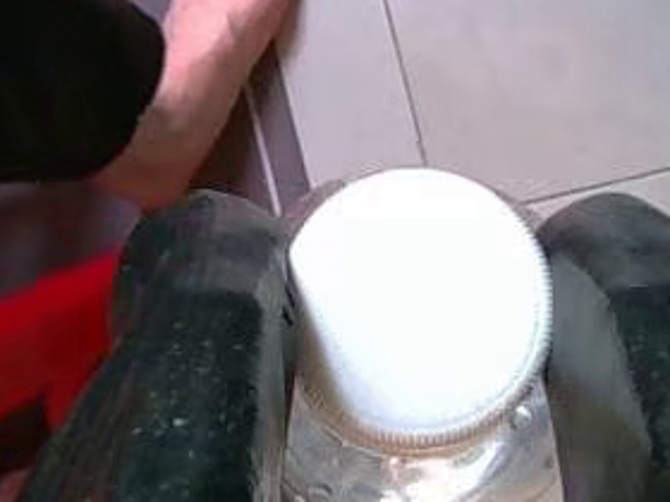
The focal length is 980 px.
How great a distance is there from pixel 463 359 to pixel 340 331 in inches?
0.46

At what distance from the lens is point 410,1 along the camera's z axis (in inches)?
26.41

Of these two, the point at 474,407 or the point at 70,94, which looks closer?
the point at 474,407

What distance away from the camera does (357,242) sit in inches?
3.85

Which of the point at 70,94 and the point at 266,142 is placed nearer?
the point at 70,94

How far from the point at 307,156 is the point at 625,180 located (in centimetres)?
22.4

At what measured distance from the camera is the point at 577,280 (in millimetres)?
88

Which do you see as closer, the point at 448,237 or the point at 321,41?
the point at 448,237

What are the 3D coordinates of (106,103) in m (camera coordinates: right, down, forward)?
(-0.128, -0.084, 0.551)

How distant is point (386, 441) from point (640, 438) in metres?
0.030

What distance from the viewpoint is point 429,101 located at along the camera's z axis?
67.4 cm

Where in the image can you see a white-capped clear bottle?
(422, 323)

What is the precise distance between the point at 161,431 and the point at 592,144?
609mm

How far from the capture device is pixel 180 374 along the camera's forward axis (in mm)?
67

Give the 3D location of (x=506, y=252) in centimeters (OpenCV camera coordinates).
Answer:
(1.7, 0.0, 9.5)

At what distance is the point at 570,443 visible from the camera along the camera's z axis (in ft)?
0.294

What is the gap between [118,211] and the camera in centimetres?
79.6

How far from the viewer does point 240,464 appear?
62 mm
